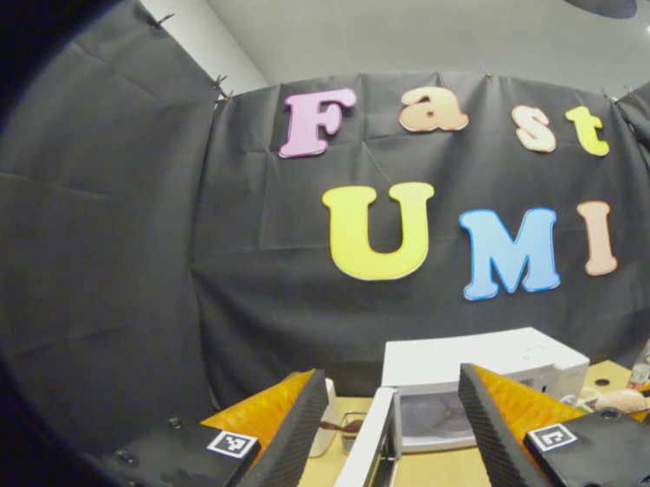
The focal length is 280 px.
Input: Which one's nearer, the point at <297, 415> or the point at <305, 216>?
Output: The point at <297, 415> sits closer.
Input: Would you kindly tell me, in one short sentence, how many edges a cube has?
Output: A cube has twelve edges.
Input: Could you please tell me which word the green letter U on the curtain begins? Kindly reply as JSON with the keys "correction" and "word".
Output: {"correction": "The letter U is yellow, not green.", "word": "UMI"}
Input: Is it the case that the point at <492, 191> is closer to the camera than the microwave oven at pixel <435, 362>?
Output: Nope.
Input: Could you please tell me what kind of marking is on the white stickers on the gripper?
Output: Black-and-white square marker patterns
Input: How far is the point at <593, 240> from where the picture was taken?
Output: The camera is 0.65 m from the point at <593, 240>.
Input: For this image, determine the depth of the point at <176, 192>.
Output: Close to 0.86 m.
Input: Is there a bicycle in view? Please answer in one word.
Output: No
